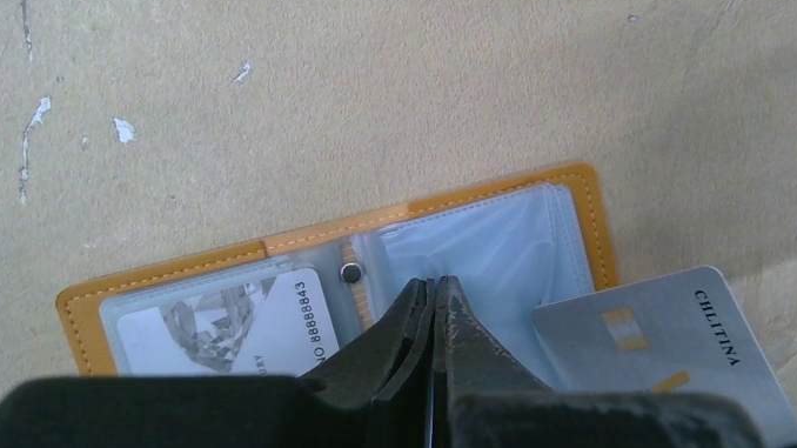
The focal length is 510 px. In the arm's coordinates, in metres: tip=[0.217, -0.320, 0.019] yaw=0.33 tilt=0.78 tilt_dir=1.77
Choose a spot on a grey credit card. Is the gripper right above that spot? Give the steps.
Grey credit card: at (654, 336)
Going straight down, the gripper lands at: (434, 283)
Error right in the picture ≈ 0.047 m
Error up in the picture ≈ -0.004 m
Picture right, in the arm's axes = (cos(yaw), sin(yaw)) = (cos(0.33), sin(0.33)) = (0.946, 0.324)
Picture up, in the arm's axes = (-sin(yaw), cos(yaw)) = (-0.324, 0.946)
Move = error right × picture right + error up × picture up = 0.047 × (0.946, 0.324) + (-0.004) × (-0.324, 0.946) = (0.046, 0.011) m
Goal = tip + move = (0.217, -0.320) + (0.046, 0.011) = (0.263, -0.309) m
Length of the move = √(0.046² + 0.011²) = 0.047 m
Lined up (within 0.02 m)? 0.047 ≥ 0.02, so no
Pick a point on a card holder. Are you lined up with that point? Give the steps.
Card holder: at (511, 233)
Going straight down, the gripper lands at: (434, 283)
Error right in the picture ≈ 0.024 m
Error up in the picture ≈ 0.016 m
Picture right, in the arm's axes = (cos(yaw), sin(yaw)) = (cos(0.33), sin(0.33)) = (0.946, 0.324)
Picture up, in the arm's axes = (-sin(yaw), cos(yaw)) = (-0.324, 0.946)
Move = error right × picture right + error up × picture up = 0.024 × (0.946, 0.324) + 0.016 × (-0.324, 0.946) = (0.018, 0.023) m
Goal = tip + move = (0.217, -0.320) + (0.018, 0.023) = (0.235, -0.297) m
Length of the move = √(0.018² + 0.023²) = 0.029 m
Lined up (within 0.02 m)? 0.029 ≥ 0.02, so no
